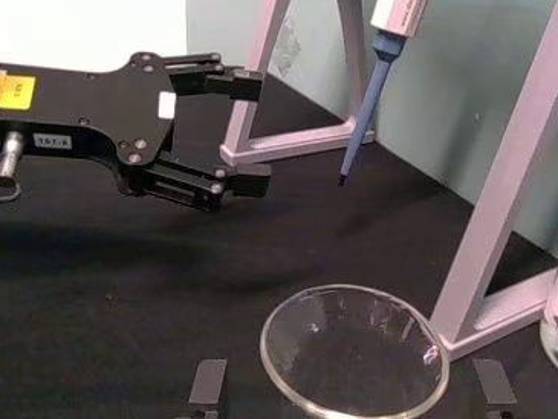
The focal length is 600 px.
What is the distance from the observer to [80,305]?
14.86 inches

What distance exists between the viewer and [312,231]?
465 millimetres

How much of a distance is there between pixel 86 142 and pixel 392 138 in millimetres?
364

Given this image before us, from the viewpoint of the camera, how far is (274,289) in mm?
401

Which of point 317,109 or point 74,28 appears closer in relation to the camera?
point 317,109

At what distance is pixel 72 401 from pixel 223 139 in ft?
1.121

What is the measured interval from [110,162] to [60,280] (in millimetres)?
115

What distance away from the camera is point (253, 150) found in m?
0.560

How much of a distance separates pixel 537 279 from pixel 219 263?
0.715 ft

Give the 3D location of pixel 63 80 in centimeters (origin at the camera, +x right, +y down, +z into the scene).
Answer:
(-11.3, -6.8, 32.2)

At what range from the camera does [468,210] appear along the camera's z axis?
51.0cm

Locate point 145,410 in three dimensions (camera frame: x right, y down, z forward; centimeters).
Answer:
(-6.6, 10.0, 30.9)

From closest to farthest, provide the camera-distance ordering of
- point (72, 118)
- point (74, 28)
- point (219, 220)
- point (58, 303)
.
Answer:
point (72, 118) → point (58, 303) → point (219, 220) → point (74, 28)

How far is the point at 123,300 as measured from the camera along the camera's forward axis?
0.382 meters

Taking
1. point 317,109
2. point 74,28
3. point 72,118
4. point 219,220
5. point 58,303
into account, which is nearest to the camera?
point 72,118

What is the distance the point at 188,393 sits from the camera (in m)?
0.320

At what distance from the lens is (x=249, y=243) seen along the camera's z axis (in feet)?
1.459

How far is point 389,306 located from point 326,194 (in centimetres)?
36.0

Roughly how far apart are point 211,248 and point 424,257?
0.512ft

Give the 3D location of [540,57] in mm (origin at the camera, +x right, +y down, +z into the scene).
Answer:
(133, -77, 294)

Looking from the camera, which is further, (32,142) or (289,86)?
(289,86)

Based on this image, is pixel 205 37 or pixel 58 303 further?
pixel 205 37

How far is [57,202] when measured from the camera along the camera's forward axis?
48.1 cm
